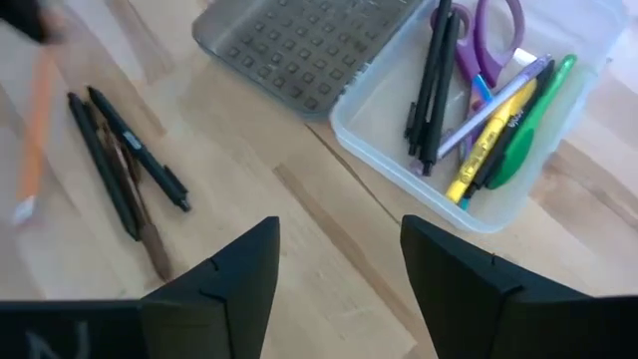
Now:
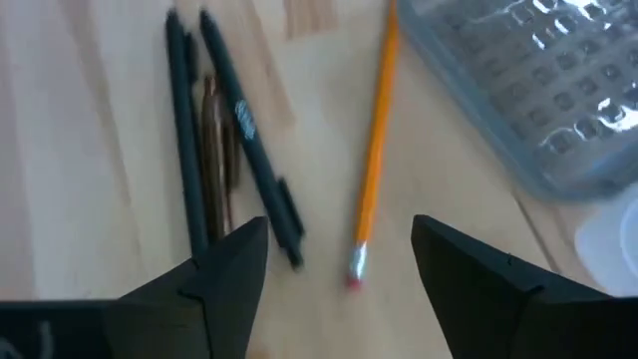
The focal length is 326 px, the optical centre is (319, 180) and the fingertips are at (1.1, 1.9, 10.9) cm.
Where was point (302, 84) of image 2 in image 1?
[164, 108]
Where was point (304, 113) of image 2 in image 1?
[171, 125]
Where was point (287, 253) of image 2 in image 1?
[180, 207]
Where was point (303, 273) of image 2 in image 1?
[193, 214]
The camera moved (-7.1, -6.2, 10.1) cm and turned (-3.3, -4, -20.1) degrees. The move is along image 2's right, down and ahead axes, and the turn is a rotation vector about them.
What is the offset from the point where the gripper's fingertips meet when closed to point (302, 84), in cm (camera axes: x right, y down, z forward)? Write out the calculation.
Match in image 1: (164, 108)
Lens distortion: small
Corrected for the turn = (164, 108) rotated by (3.3, 4, 20.1) degrees = (225, 46)
Disparity in x = 225 - 302 = -77 px
Pixels from centre = 225 - 319 = -94 px
Depth = (focal length * move right - pixels from centre * move ahead) / disparity = (326 * (-7.1) - (-94) * 10.1) / (-77) = (-2314.6 - (-949.4)) / (-77) = -1365.2 / (-77) = 17.7 cm
Right of the camera = (x - centre x) * depth / focal length = (302 - 319) * 17.7 / 326 = -0.9 cm
Down from the camera = (y - centre y) * depth / focal length = (84 - 180) * 17.7 / 326 = -5.2 cm
From the fingertips = (right, down, depth) - fingertips = (-0.9, -5.2, 17.7) - (1.1, 1.9, 10.9) = (-2.0, -7.1, 6.8) cm
If I closed now, would that point be between the fingertips? no
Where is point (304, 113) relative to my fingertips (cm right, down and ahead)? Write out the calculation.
Match in image 1: (171, 125)
Lens distortion: small
Corrected for the turn = (171, 125) rotated by (3.3, 4, 20.1) degrees = (226, 64)
Disparity in x = 226 - 304 = -78 px
Pixels from centre = 226 - 319 = -93 px
Depth = (focal length * move right - pixels from centre * move ahead) / disparity = (326 * (-7.1) - (-93) * 10.1) / (-78) = (-2314.6 - (-939.3)) / (-78) = -1375.3 / (-78) = 17.6 cm
Right of the camera = (x - centre x) * depth / focal length = (304 - 319) * 17.6 / 326 = -0.8 cm
Down from the camera = (y - centre y) * depth / focal length = (113 - 180) * 17.6 / 326 = -3.6 cm
From the fingertips = (right, down, depth) - fingertips = (-0.8, -3.6, 17.6) - (1.1, 1.9, 10.9) = (-1.9, -5.5, 6.7) cm
If I closed now, would that point be between the fingertips? no
